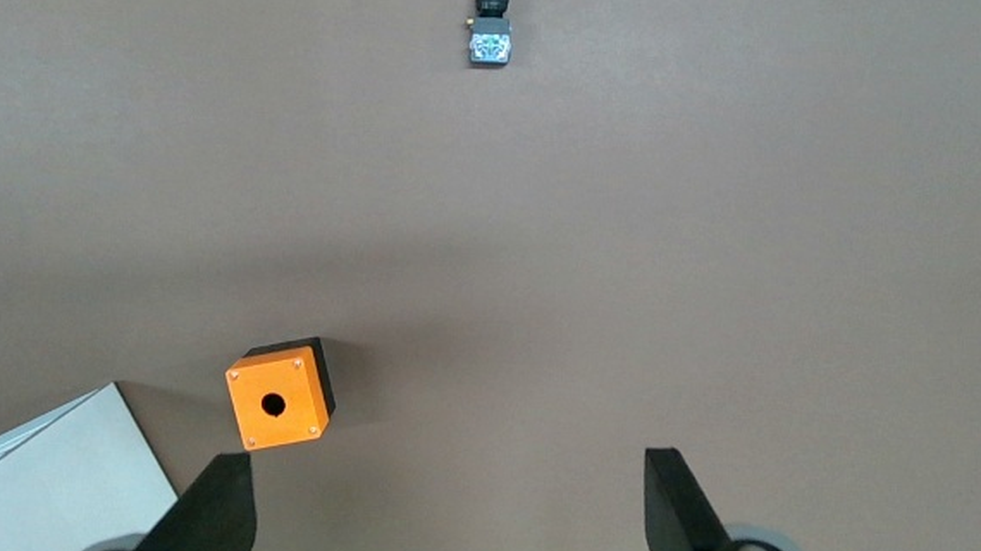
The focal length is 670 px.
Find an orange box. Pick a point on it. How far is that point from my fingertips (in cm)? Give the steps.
Where the fingertips would meet: pixel (449, 462), depth ~ 16.4 cm
Orange box: pixel (279, 388), depth ~ 58.9 cm
Forward = object depth - fingertip depth = 58.9 - 16.4 = 42.5 cm
Right of the fingertips ~ -17.9 cm
Down from the fingertips ~ 9.0 cm
Straight-line distance = sqrt(forward**2 + right**2 + down**2) = sqrt(42.5**2 + (-17.9)**2 + 9.0**2) = 47.0 cm
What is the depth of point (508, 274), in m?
0.64
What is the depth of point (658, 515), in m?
0.14
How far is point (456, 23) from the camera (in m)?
0.60
